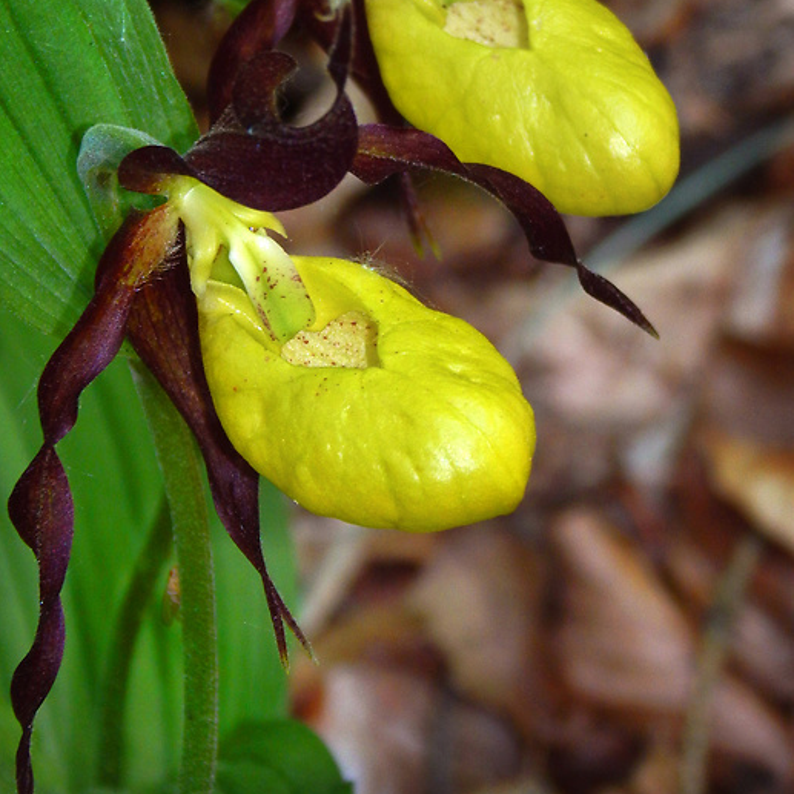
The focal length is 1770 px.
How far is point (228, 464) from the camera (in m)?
0.163
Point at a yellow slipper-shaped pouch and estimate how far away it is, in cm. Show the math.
Location: (369, 403)
Opposite edges: (200, 326), (526, 473)
Size in pixels = sqrt((526 - 200)^2 + (473 - 326)^2) = 358 px
Real size ≈ 3.1 cm
Distance from the camera = focal length * real size / size in pixels = 1770 * 3.1 / 358 = 15.3 cm
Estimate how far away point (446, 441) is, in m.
0.148
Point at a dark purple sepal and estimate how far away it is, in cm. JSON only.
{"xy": [49, 476], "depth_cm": 15.2}
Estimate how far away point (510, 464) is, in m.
0.149
